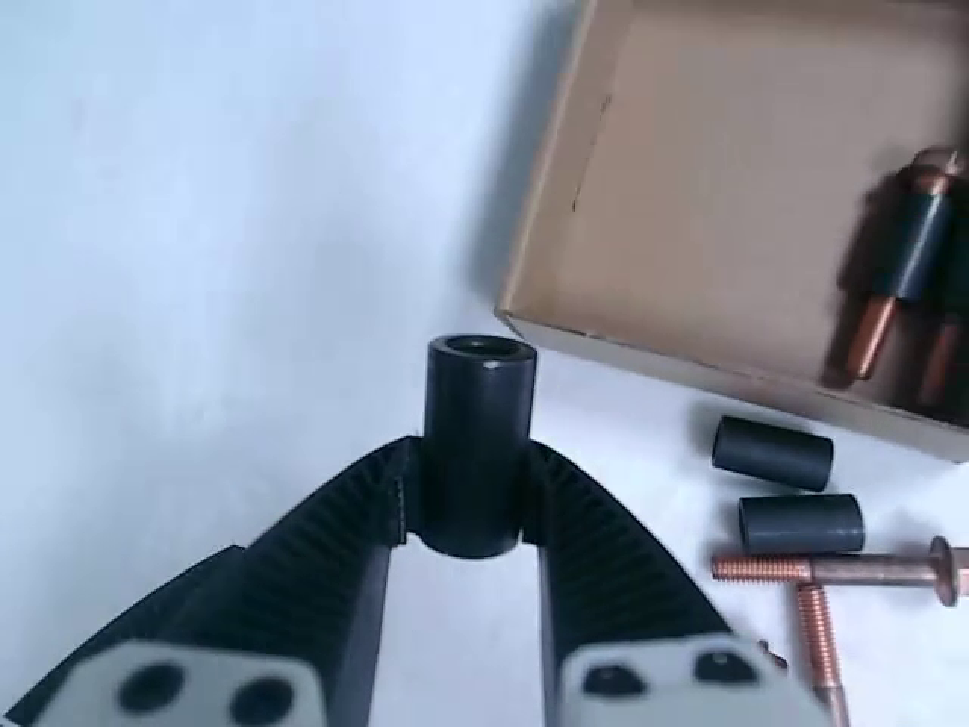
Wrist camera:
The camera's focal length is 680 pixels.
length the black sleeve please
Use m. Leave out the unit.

0.04

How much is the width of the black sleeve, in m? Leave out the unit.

0.02

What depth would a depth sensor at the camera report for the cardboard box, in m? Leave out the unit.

0.19

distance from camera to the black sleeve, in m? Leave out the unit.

0.12

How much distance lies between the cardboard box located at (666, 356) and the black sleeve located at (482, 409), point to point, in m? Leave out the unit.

0.09

